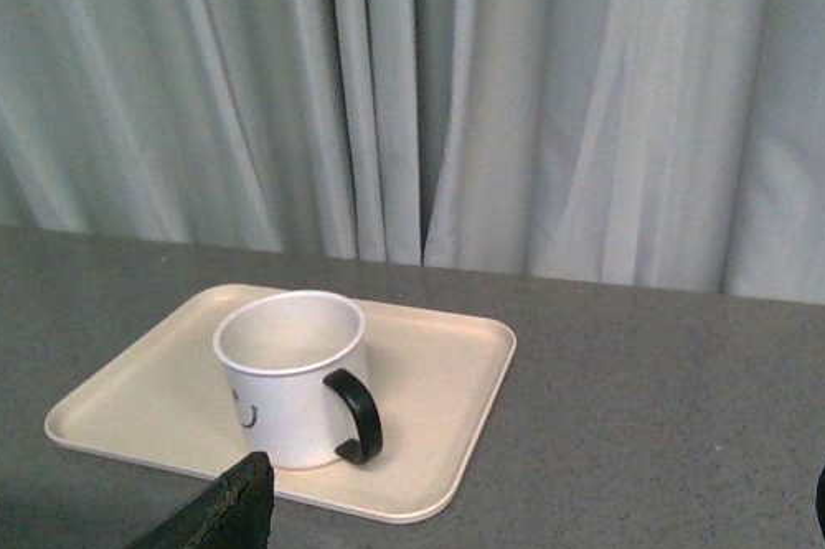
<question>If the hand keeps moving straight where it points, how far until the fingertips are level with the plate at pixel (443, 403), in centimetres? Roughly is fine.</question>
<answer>33</answer>
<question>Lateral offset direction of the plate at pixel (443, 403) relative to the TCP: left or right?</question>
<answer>left</answer>
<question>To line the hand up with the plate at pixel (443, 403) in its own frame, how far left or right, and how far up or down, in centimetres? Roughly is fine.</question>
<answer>left by 5, down by 23</answer>
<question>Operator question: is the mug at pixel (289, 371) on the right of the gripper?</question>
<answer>No</answer>
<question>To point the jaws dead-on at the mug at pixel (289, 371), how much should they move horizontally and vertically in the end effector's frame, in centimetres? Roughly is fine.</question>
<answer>left by 13, down by 15</answer>
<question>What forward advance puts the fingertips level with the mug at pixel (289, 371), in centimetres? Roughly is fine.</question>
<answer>25</answer>
